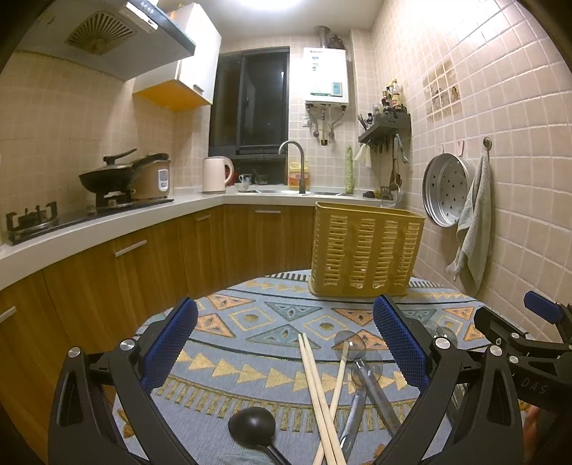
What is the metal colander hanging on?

The metal colander is hanging on the tiled wall.

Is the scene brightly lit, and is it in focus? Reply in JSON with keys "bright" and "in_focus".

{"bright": true, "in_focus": true}

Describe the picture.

A kitchen with wooden cabinets and tiled walls is seen past black gripper fingers, with a yellow basket, spoons and chopsticks on a patterned cloth in front.

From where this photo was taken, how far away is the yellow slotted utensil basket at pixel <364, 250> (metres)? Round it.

It's 0.33 meters away.

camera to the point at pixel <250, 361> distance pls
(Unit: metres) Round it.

0.21 meters, roughly.

